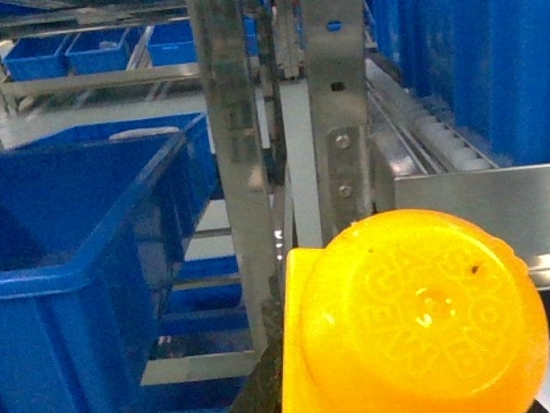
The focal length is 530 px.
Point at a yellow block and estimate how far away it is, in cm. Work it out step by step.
Position in the image: (418, 335)
Opposite edges: (282, 376), (542, 383)
Span in pixels = sqrt((542 - 282)**2 + (383 - 376)**2) = 260 px
Real span ~ 3.3 cm
Depth = focal length * real span / span in pixels = 530 * 3.3 / 260 = 6.7 cm
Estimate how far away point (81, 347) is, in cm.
42.4
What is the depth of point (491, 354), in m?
0.06
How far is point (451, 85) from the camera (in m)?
0.53
